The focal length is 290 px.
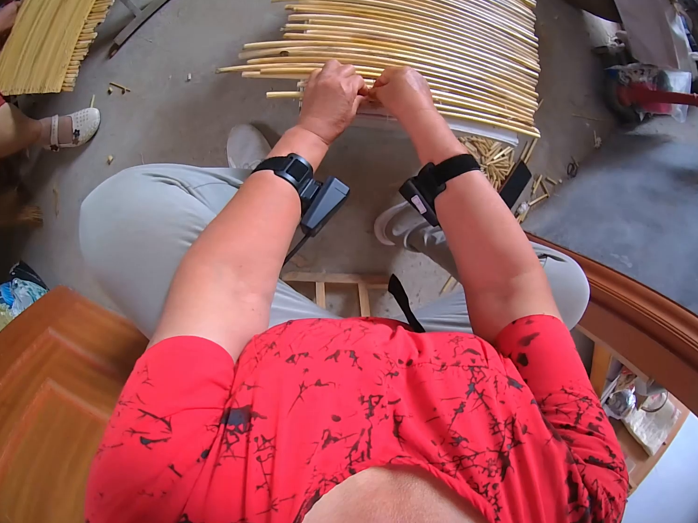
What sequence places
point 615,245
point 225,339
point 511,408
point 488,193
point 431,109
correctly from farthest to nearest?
point 615,245 → point 431,109 → point 488,193 → point 225,339 → point 511,408

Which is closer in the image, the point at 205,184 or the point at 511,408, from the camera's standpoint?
the point at 511,408

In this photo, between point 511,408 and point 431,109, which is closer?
point 511,408

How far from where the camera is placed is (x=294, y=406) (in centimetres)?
15.1

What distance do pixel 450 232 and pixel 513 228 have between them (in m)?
0.072

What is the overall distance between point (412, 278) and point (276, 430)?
0.660 m

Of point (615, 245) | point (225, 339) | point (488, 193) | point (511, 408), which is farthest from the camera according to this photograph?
point (615, 245)

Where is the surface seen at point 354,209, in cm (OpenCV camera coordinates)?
(1.4, -12.1, 66.9)

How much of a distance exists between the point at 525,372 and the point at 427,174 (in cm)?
22.9

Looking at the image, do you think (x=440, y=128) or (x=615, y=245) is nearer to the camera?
(x=440, y=128)

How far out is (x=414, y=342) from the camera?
0.226m

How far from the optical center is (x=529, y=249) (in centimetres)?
25.1

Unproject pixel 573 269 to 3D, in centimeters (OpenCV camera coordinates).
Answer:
(34.1, 1.3, 33.9)

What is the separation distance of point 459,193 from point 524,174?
0.642 meters

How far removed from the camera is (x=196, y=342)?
166mm

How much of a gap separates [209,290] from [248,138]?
44.2 cm

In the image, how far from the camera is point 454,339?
0.228 m

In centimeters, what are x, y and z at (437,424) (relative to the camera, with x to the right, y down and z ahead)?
(5.9, 10.9, 16.4)

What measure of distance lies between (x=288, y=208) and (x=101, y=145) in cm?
65.0

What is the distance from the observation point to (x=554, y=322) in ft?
0.677

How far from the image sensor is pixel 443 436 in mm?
155

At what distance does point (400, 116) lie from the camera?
29.6 cm

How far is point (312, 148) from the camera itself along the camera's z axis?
313 mm
